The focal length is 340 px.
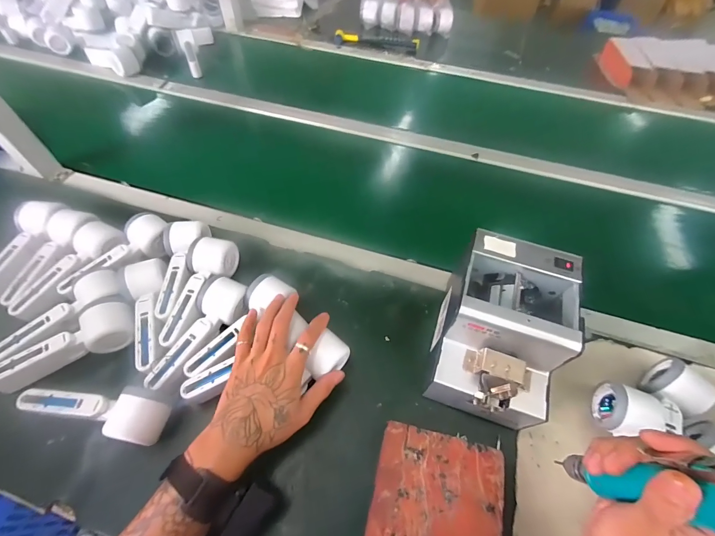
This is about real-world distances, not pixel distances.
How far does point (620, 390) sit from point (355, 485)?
0.33 m

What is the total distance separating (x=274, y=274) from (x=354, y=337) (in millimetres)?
160

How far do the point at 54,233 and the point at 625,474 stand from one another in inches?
29.21

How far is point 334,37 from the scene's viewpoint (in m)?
0.97

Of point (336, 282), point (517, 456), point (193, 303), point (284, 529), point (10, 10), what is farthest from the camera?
point (10, 10)

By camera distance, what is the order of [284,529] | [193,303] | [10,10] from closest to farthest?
[284,529] → [193,303] → [10,10]

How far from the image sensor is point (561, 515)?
14.64 inches

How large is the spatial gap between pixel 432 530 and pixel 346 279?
32.5 cm

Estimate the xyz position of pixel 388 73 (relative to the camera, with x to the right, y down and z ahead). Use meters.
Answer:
(0.103, -0.659, 1.145)

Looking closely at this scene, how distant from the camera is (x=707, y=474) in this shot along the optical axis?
0.21m

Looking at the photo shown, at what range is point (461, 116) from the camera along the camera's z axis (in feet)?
3.59

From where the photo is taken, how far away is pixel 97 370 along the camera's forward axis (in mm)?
468

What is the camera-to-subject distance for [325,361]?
42.1cm

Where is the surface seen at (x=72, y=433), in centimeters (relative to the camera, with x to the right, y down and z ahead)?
(-34.3, 19.9, 40.8)

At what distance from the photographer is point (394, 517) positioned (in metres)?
0.34

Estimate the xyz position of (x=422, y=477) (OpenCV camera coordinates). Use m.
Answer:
(0.069, 0.223, 0.360)

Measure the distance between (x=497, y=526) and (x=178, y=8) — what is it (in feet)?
4.29

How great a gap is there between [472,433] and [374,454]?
12.4 centimetres

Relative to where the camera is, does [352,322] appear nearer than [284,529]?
No

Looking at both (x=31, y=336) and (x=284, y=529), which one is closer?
(x=284, y=529)

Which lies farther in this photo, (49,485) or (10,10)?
(10,10)

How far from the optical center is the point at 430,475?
0.36 m

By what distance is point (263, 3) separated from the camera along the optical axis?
1.02 m
